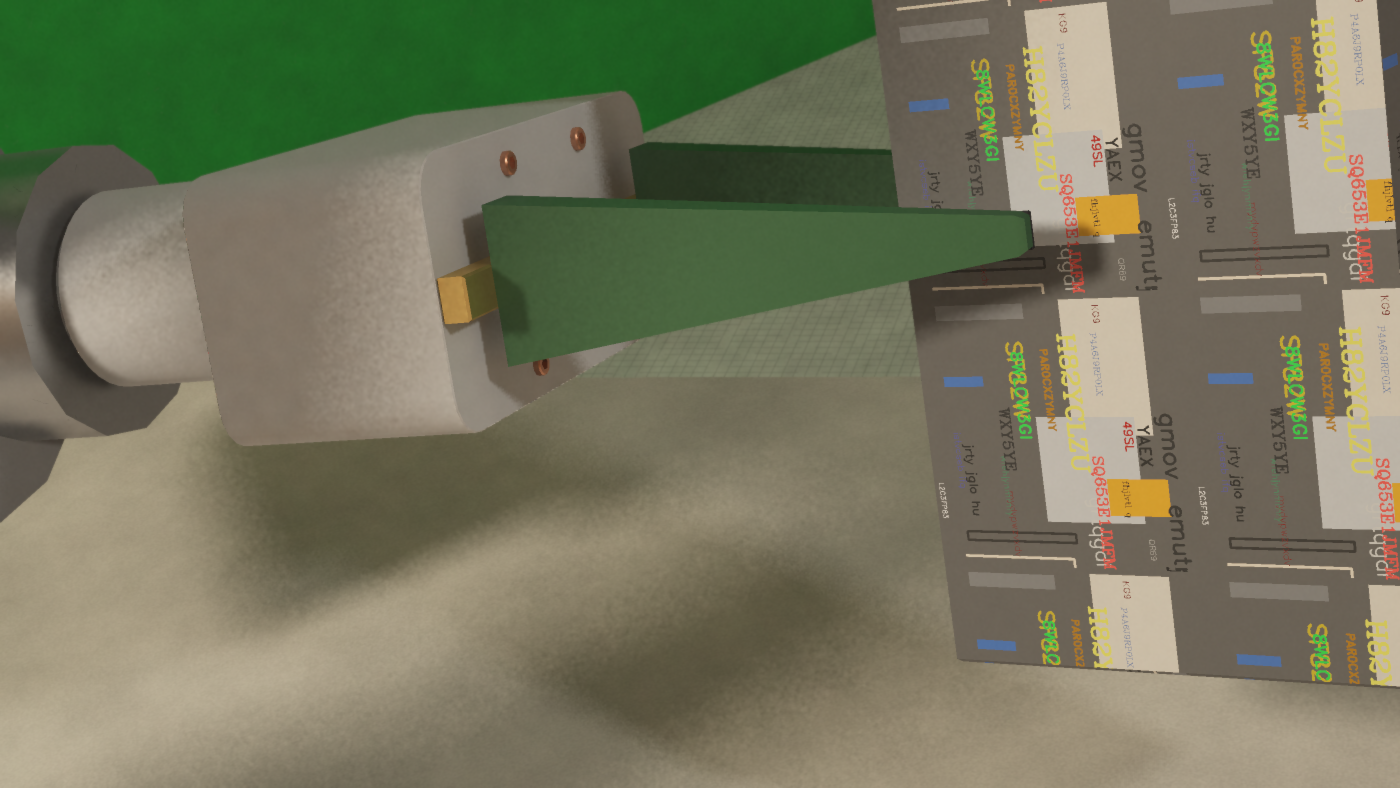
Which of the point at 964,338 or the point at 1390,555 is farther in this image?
the point at 964,338

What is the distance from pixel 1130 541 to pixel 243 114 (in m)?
2.244

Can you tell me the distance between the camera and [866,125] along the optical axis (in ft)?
9.050

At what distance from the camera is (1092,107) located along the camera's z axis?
0.409m

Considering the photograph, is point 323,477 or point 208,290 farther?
point 323,477

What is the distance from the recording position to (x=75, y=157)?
1.669ft

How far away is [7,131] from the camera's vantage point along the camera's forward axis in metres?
2.432

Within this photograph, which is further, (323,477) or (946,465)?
(323,477)

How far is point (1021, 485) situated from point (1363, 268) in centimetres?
7.9

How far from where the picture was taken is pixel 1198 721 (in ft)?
1.669

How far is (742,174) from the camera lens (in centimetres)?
48.9

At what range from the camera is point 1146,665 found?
43.1cm

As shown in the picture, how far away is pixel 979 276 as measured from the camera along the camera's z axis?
43.0 centimetres

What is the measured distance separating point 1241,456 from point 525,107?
18.0cm

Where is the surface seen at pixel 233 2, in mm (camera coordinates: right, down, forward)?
(-510, -428, 2511)

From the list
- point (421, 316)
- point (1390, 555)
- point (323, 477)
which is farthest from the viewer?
point (323, 477)

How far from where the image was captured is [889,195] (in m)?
0.478

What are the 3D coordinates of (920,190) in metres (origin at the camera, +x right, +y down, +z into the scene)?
(0.041, -0.038, 0.432)

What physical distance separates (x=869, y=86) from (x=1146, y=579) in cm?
246.5

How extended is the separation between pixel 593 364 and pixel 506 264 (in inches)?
2.33

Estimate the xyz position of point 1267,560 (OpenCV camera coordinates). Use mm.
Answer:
(102, 30, 413)

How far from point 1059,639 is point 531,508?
0.731ft

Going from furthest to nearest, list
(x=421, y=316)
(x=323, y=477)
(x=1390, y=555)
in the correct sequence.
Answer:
1. (x=323, y=477)
2. (x=421, y=316)
3. (x=1390, y=555)
